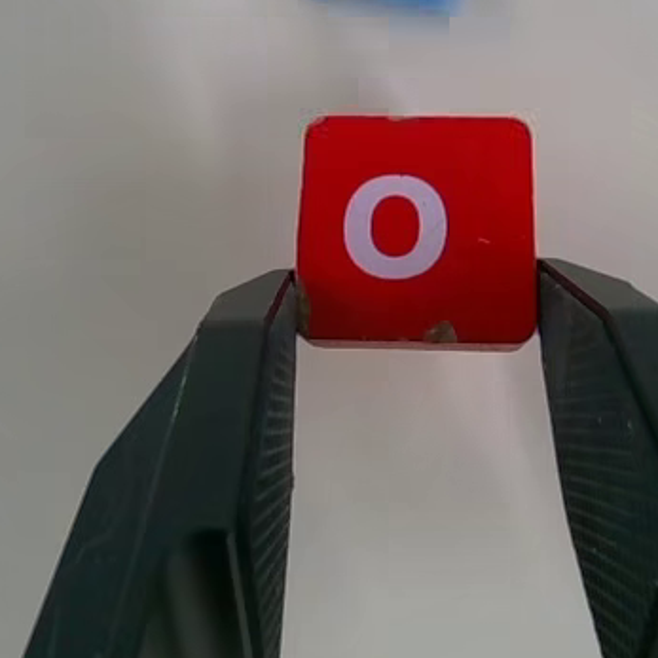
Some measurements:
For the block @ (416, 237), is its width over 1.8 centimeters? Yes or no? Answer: yes
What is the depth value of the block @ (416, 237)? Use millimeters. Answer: 101 millimeters
